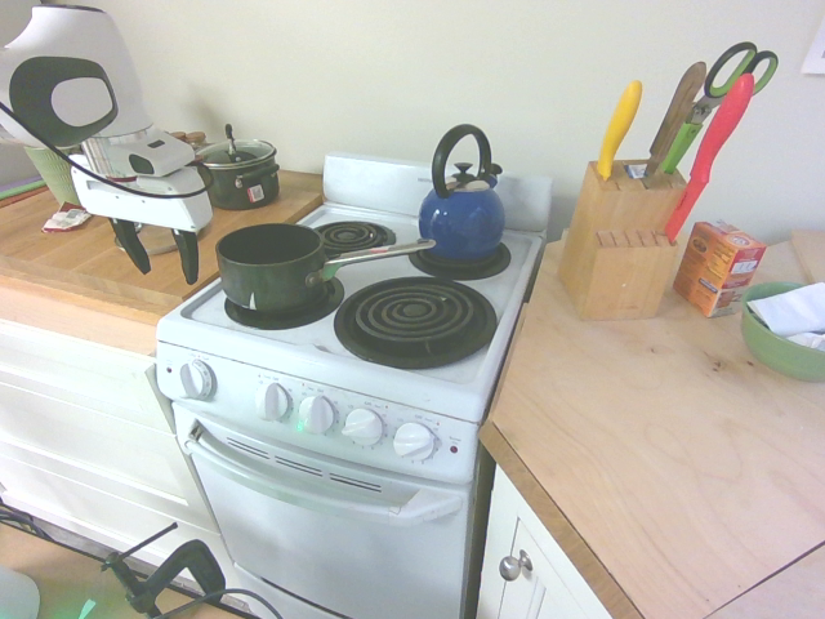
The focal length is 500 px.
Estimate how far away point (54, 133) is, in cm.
49.9
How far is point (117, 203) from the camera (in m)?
0.665
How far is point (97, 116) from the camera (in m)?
0.529
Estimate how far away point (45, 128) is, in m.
0.491
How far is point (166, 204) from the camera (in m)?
0.635
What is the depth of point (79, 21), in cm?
52.0
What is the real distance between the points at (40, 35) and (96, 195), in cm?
21.9
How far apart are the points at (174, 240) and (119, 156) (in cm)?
12.6
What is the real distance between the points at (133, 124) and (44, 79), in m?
0.118
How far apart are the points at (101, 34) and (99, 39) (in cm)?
0.6
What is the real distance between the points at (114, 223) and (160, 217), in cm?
10.4
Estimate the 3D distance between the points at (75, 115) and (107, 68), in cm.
8.1
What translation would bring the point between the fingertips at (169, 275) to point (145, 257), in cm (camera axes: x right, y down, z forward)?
-3.7, -2.7, 0.1
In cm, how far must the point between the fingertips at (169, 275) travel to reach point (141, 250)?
5.3
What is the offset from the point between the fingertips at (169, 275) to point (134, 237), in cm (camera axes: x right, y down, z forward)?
-3.9, -5.2, -2.2
